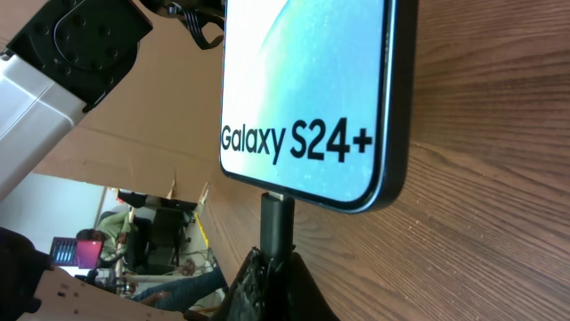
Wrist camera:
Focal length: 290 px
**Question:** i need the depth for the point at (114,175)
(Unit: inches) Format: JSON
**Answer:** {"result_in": 32.2}

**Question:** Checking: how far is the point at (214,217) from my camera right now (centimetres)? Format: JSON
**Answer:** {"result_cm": 84.7}

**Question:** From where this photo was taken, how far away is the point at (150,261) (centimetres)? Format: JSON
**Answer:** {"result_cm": 340.9}

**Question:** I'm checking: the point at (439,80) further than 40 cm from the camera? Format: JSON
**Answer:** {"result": false}

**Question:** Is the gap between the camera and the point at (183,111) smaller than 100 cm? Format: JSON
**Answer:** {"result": true}

